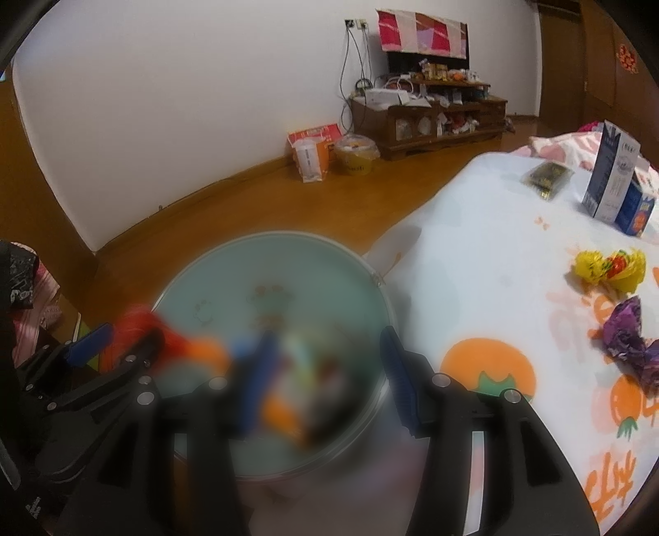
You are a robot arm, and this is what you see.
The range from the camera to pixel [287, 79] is 1.4 metres.
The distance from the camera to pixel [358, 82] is 1.5 metres.
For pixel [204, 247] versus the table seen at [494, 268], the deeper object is pixel [204, 247].
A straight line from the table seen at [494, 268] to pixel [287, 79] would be 1.8 metres long.
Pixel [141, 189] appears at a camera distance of 1.4 metres.
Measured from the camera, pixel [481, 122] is 1.6 metres away.
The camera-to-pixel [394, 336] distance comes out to 0.1 metres.
